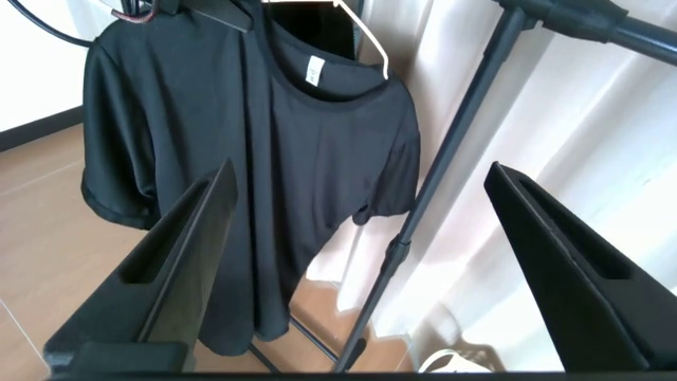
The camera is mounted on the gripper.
(1) So how far away from us is the point at (401,185) in this picture? Reply in plain English.
Solution: About 52.2 cm.
(2) I want the depth gap: how far behind the point at (254,22) is the point at (457,186)? Reply in plain English.
Solution: I'd say 31.7 cm.
(3) Could you estimate how far the point at (464,68) is from the camera? Reply in plain English.
Solution: That's 55.4 cm.
(4) Estimate the real-world distance between the point at (51,248) and the point at (600,183). Reply in plain English.
Solution: I'd say 158.2 cm.
(5) Less than 260 cm between the lens and the point at (51,248)?
Solution: Yes.
(6) Any idea how far the point at (401,185) is from the point at (86,278)? Reply in plain English.
Solution: I'd say 116.0 cm.
